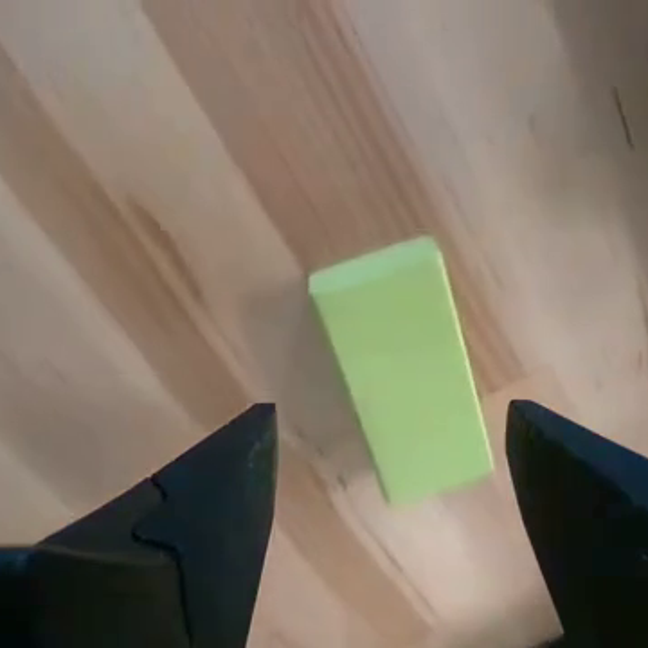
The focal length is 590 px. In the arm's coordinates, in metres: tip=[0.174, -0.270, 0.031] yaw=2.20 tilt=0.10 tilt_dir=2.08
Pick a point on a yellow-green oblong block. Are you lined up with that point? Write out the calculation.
Yellow-green oblong block: pixel (400, 368)
Where the gripper would land: (376, 363)
Offset right in the image ≈ 0.006 m
Offset up in the image ≈ -0.002 m
Image right, in the arm's axes = (cos(yaw), sin(yaw)) = (cos(2.20), sin(2.20)) = (-0.589, 0.808)
Image up, in the arm's axes = (-sin(yaw), cos(yaw)) = (-0.808, -0.589)
Move = offset right · image right + offset up · image up = 0.006 · (-0.589, 0.808) + (-0.002) · (-0.808, -0.589) = (-0.002, 0.006) m
Goal = tip + move = (0.174, -0.270) + (-0.002, 0.006) = (0.172, -0.264) m
Length of the move = √((-0.002)² + 0.006²) = 0.006 m
Lined up (within 0.02 m)? 0.006 < 0.02, so yes
